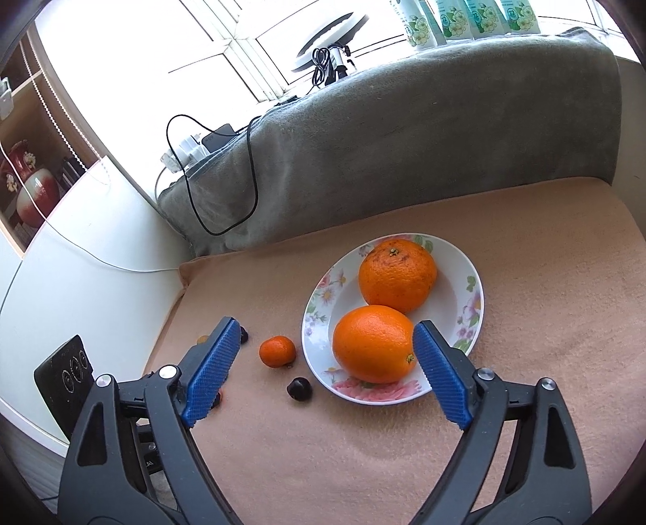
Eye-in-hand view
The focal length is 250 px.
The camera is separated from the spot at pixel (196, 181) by 14 inches.
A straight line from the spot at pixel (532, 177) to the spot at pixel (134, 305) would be 29 inches long.
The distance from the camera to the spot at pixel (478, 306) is 7 inches.
